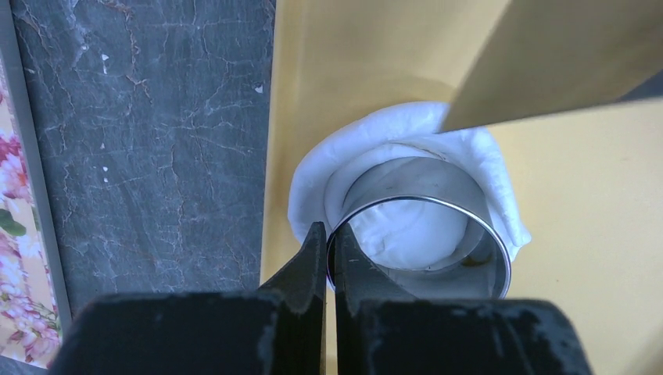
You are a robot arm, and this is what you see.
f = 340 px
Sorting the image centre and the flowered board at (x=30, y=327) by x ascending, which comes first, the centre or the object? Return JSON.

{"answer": "the object"}

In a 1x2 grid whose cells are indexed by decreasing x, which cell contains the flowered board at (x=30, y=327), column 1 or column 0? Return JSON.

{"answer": "column 1"}

